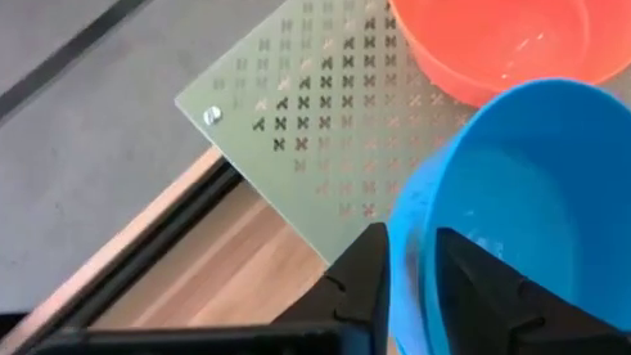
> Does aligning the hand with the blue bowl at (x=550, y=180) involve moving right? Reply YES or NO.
YES
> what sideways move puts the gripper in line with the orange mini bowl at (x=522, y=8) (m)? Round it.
right 0.07
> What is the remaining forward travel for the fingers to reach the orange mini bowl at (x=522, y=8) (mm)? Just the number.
146
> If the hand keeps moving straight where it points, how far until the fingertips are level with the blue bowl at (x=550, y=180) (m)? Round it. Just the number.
0.05
